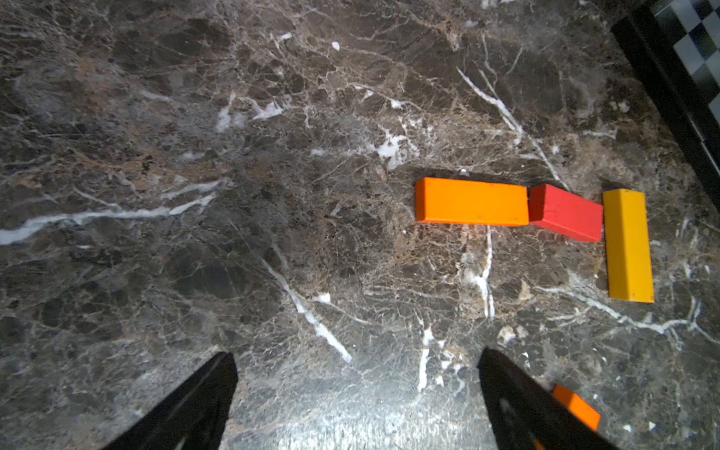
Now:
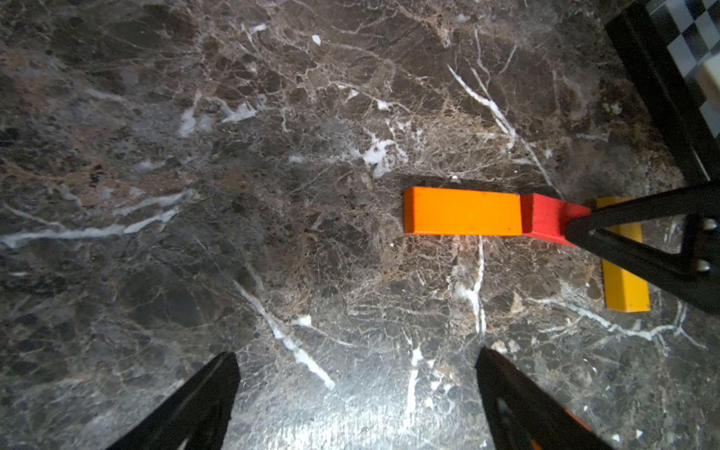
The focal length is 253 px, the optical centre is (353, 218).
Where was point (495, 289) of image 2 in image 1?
[503, 276]
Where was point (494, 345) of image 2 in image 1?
[502, 331]
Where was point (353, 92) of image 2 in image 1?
[369, 92]
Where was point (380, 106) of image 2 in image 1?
[394, 105]
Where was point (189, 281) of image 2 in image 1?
[224, 258]
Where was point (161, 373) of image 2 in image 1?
[199, 338]
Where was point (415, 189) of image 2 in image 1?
[426, 180]
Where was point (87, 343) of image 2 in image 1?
[138, 309]
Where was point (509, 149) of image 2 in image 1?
[516, 144]
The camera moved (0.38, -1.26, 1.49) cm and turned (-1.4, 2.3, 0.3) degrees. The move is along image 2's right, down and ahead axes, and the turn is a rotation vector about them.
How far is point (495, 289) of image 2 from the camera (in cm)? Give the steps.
Match in image 1: (503, 276)
Lens distortion: small
With the camera's turn undone = (503, 276) rotated by (1.4, -2.3, -0.3) degrees = (489, 268)
Disparity in y = 268 - 289 = -21 px
Pixels from centre = 268 - 218 = 50 px
Depth = (focal length * move down - pixels from centre * move ahead) / disparity = (253 * (-1.26) - 50 * 1.49) / (-21) = (-318.78 - 74.5) / (-21) = -393.28 / (-21) = 18.7 cm
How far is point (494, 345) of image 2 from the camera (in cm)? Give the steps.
Match in image 1: (502, 331)
Lens distortion: small, but non-square pixels can throw off triangulation
Estimated depth ≈ 18.6 cm
